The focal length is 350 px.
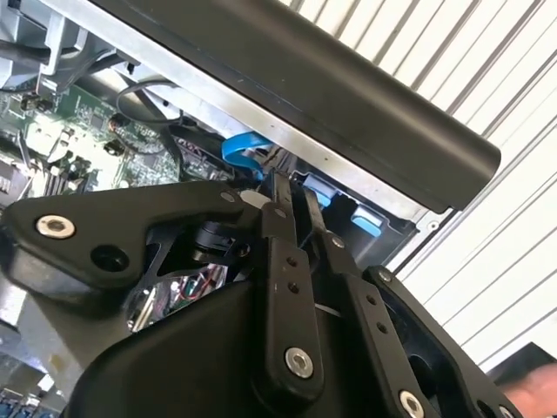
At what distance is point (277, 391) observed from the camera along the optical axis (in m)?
0.06

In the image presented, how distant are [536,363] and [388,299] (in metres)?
0.64

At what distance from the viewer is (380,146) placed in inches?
5.92

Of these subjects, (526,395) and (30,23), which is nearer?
(30,23)

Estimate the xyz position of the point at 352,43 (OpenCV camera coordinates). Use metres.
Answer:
(0.062, -0.135, 0.284)

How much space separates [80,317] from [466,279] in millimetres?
393

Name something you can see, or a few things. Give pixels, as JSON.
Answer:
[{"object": "blue wire", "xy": [240, 148]}]

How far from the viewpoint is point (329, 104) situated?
145 mm

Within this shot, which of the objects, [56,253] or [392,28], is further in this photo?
[392,28]

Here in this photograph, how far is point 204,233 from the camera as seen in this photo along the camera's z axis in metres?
0.11

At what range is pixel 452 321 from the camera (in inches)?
15.67

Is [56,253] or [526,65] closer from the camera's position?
[56,253]

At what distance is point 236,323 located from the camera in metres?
0.08

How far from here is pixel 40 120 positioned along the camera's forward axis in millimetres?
334

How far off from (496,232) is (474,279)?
0.06 metres

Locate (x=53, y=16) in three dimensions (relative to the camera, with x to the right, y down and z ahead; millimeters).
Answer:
(-100, -86, 153)

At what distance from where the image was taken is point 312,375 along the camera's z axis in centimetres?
6.4

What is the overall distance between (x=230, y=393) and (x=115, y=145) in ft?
1.06
